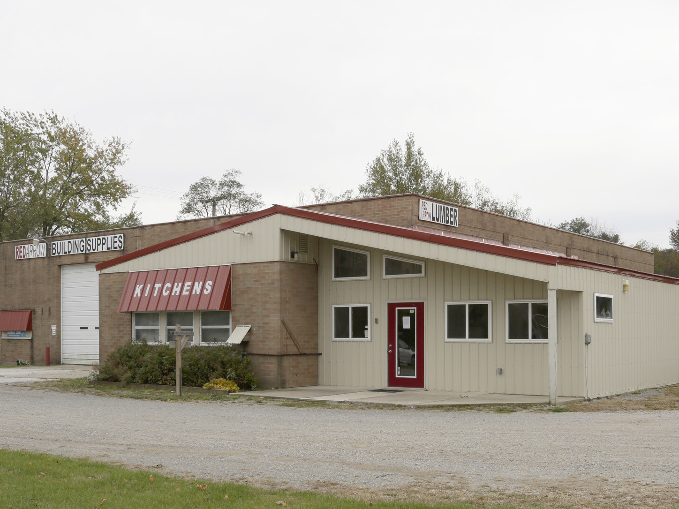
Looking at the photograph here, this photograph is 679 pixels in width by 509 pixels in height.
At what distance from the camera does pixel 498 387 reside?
18316 millimetres

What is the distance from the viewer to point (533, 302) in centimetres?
1786

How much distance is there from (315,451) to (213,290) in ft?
38.6

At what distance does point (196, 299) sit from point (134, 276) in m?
3.21

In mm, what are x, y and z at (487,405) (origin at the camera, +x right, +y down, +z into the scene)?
(2949, 2996, 15946)

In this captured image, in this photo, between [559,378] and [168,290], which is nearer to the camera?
[559,378]

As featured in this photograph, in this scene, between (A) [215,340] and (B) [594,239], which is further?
(B) [594,239]

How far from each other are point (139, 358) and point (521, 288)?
35.3 feet

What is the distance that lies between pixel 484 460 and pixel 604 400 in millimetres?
8338

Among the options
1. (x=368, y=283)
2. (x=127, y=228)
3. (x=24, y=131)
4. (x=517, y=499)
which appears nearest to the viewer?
(x=517, y=499)

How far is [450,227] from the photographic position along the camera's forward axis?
84.6 feet

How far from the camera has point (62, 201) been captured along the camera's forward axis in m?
52.5

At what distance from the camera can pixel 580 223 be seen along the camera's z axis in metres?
76.3

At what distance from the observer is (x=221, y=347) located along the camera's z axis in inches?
826

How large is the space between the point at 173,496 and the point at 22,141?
4816 centimetres

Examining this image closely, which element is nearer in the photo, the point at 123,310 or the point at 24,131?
the point at 123,310

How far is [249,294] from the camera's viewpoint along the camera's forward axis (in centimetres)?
2128

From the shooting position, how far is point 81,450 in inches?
426

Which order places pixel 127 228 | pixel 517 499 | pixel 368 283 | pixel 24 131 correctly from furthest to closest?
pixel 24 131
pixel 127 228
pixel 368 283
pixel 517 499

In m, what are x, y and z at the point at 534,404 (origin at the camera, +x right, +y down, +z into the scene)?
(3.86, 2.98, 15.85)

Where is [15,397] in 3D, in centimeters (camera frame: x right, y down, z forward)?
(-766, 339, 1935)

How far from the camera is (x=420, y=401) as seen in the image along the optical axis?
16.9 meters

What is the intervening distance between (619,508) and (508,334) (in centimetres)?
1143
